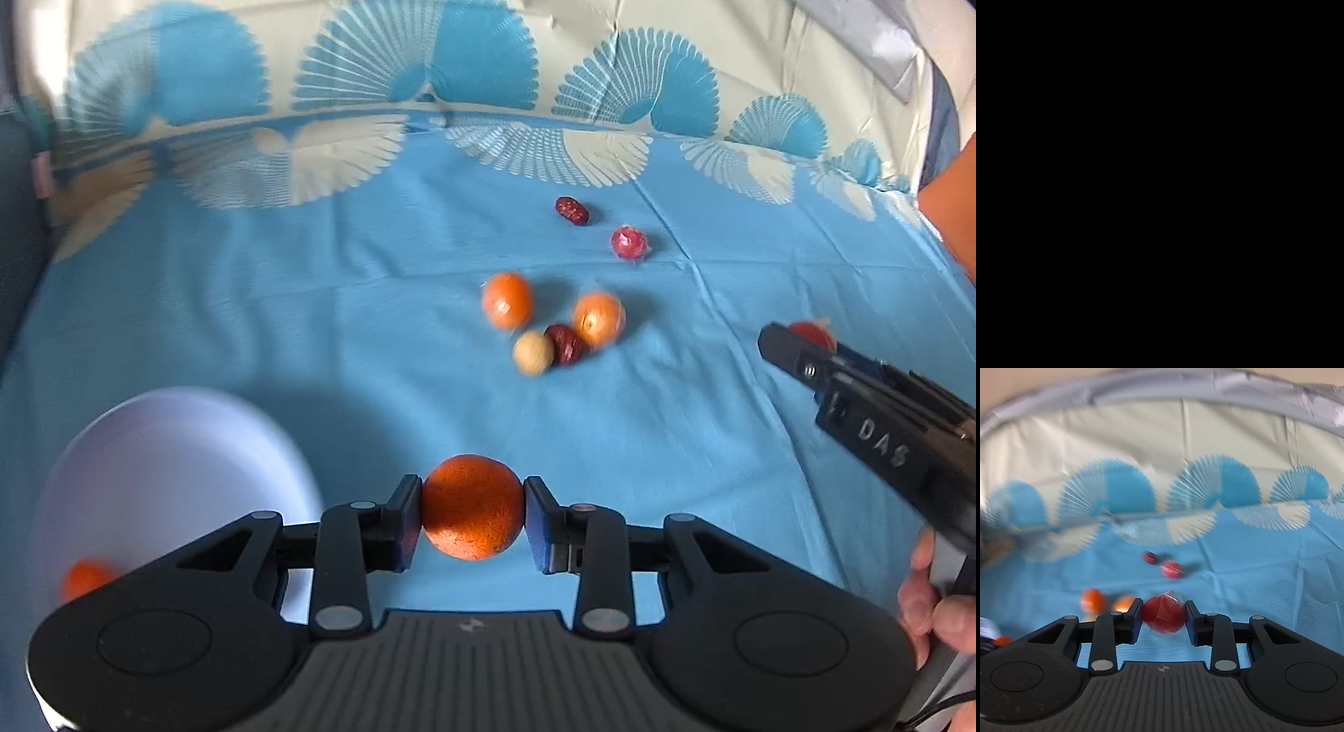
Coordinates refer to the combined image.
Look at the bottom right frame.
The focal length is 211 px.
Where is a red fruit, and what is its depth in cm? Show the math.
Position in the image: (1164, 614)
Edges: (1163, 593), (1164, 633)
Size in pixels = sqrt((1164 - 1163)^2 + (633 - 593)^2) = 40 px
Real size: about 2.3 cm
Distance = focal length * real size / size in pixels = 211 * 2.3 / 40 = 12.1 cm
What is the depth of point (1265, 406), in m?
0.427
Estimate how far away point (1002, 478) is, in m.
0.449
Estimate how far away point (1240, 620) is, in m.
0.258
